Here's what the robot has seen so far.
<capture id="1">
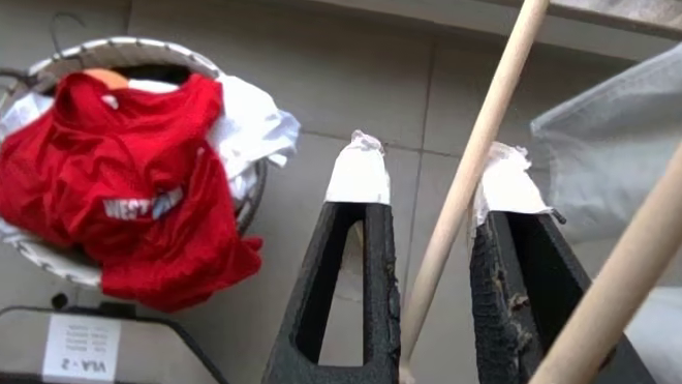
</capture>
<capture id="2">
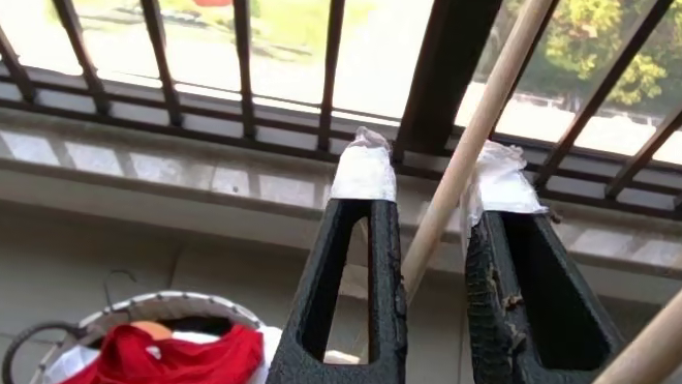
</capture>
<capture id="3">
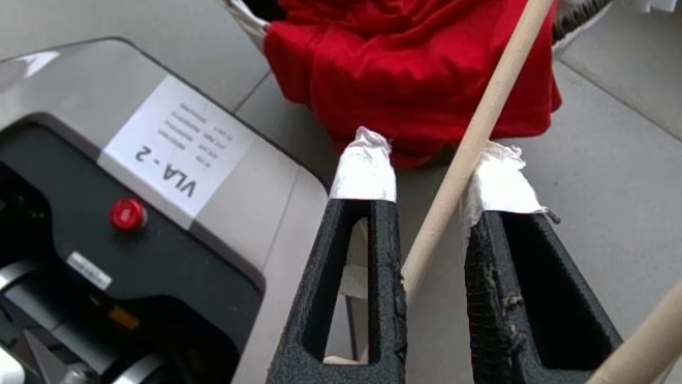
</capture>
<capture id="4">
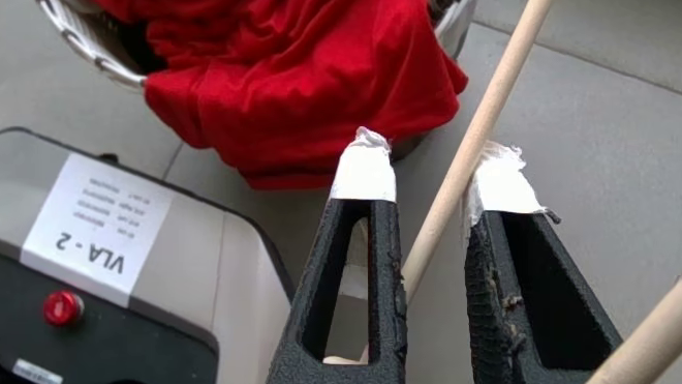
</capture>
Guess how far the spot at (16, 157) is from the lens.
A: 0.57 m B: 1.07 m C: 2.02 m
A

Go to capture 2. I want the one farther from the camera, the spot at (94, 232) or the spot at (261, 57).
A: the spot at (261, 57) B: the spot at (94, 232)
B

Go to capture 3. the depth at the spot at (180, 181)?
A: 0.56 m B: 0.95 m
A

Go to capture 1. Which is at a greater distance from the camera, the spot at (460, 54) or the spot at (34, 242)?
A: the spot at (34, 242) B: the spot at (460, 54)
B

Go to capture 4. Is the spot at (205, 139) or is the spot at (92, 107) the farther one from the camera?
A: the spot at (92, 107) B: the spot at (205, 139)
A

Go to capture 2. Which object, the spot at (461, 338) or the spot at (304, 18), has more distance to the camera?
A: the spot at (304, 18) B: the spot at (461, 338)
B

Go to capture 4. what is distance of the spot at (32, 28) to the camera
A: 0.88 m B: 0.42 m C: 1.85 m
A

